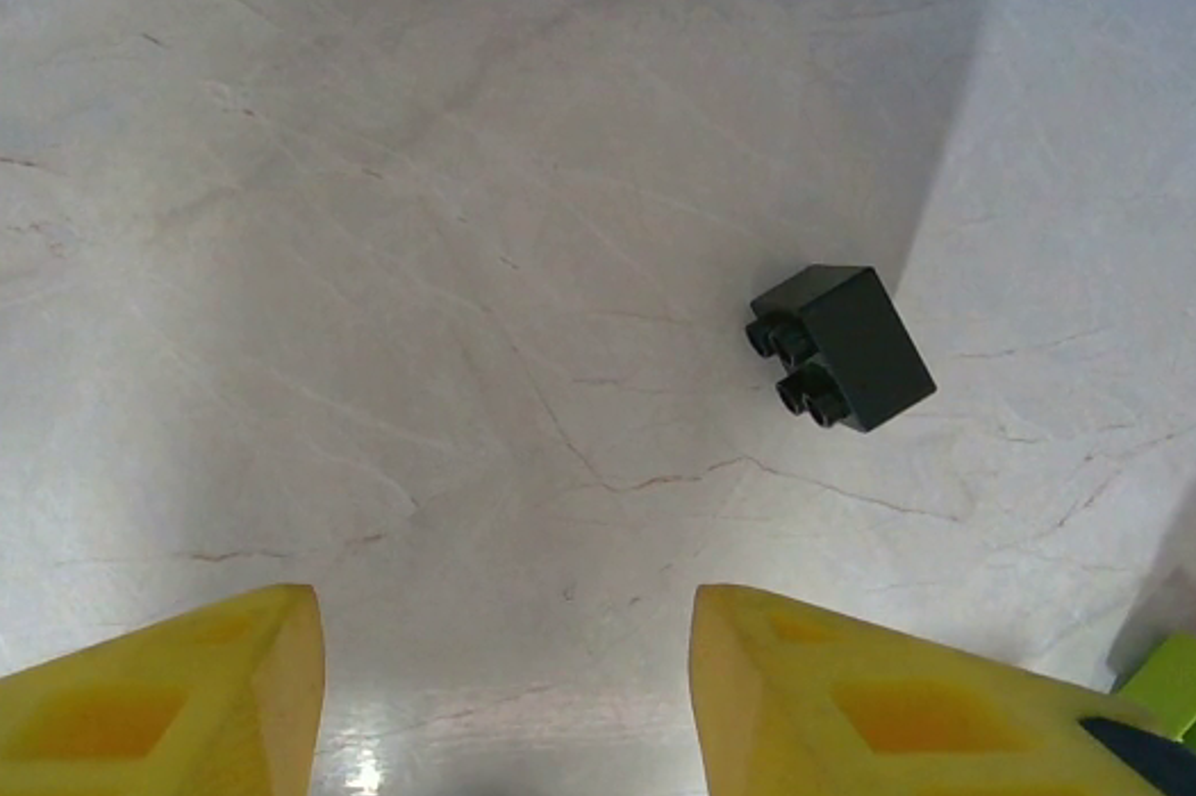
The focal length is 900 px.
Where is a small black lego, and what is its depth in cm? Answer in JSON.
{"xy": [842, 344], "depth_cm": 19.1}
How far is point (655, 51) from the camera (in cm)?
21.7
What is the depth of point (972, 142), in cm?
22.4
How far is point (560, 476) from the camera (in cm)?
22.0
